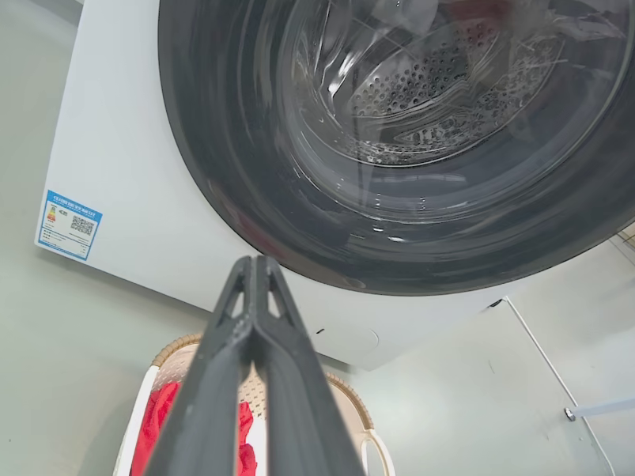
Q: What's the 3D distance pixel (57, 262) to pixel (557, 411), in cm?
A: Roughly 139.7 cm in a straight line.
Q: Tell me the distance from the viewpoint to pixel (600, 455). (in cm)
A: It's about 124.2 cm away.
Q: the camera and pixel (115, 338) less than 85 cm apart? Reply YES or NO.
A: YES
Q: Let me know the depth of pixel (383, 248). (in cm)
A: I'd say 47.4 cm.
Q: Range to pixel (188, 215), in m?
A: Estimated at 0.455 m.
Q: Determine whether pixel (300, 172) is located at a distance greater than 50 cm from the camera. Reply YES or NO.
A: NO
